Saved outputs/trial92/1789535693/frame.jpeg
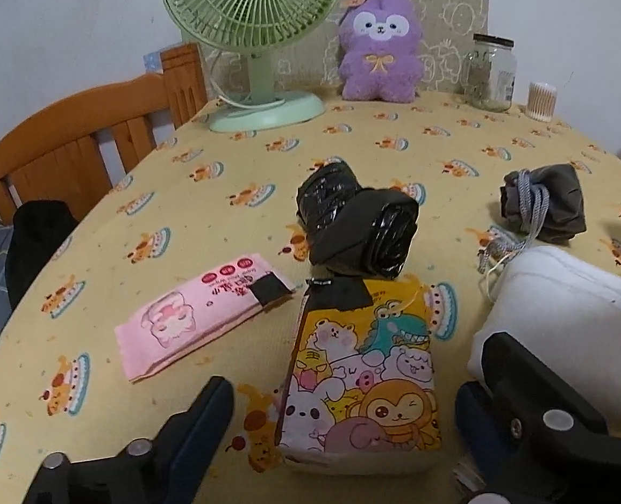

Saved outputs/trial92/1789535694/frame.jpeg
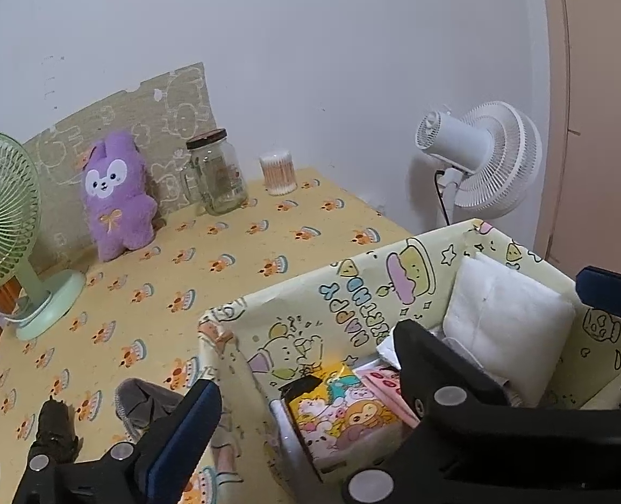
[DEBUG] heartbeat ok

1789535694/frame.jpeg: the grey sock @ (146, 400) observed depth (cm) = 20
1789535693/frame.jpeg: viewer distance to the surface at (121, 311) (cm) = 17
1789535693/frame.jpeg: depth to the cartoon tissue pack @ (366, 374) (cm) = 10
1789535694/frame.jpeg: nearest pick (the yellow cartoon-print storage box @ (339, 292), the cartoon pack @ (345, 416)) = cartoon pack
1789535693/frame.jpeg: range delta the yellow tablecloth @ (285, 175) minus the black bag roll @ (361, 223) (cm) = 14
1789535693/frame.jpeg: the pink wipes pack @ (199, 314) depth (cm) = 15
